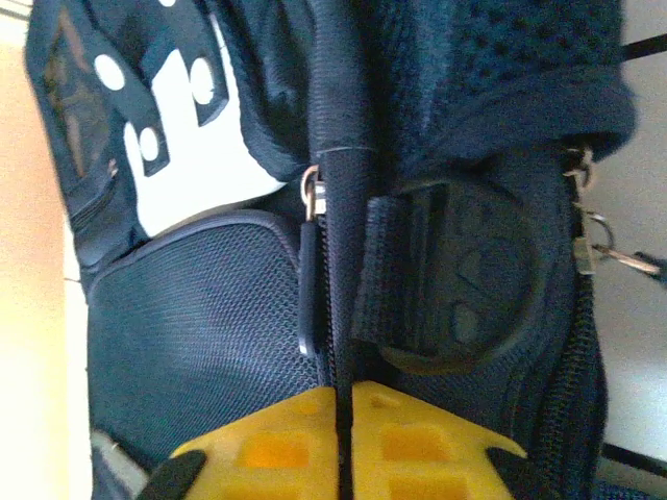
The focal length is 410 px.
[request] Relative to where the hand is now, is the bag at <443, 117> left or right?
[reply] right
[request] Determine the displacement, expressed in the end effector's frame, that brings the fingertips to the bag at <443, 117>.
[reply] right by 2.0 cm, up by 6.0 cm, forward by 1.6 cm
